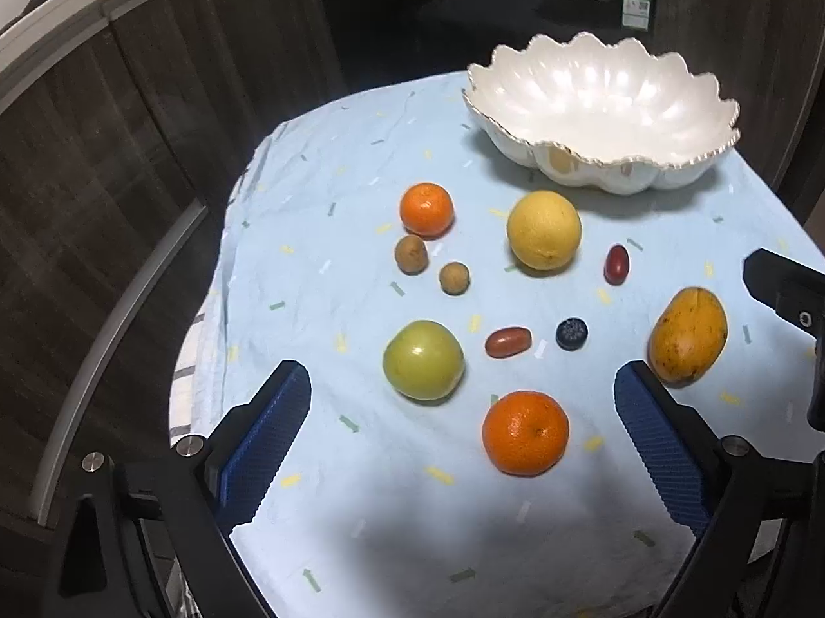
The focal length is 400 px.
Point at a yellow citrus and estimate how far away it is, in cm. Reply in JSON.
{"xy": [543, 230], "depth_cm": 26.3}
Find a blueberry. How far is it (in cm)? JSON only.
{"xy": [571, 333], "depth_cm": 24.5}
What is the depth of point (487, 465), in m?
0.203
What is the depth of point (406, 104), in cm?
48.1
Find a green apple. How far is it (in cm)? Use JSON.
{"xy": [423, 361], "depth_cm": 21.1}
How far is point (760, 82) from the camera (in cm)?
48.1
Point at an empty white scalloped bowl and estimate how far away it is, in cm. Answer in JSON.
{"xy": [596, 106], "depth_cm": 42.9}
